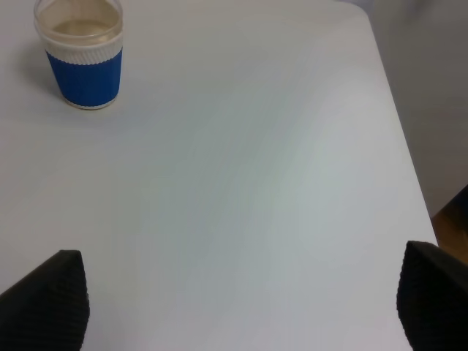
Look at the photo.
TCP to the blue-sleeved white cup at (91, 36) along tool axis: 22.2 centimetres
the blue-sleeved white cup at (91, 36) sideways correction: Left by 9.3 centimetres
